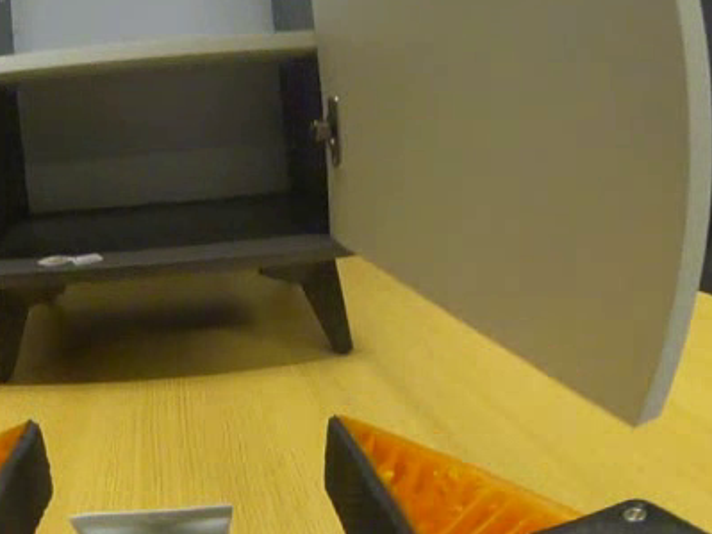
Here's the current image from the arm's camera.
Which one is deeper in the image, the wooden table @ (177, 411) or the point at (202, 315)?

The point at (202, 315).

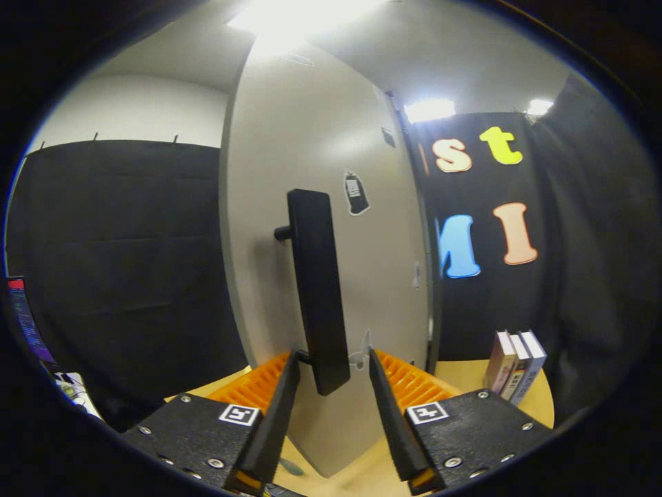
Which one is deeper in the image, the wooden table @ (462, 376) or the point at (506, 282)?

The point at (506, 282).

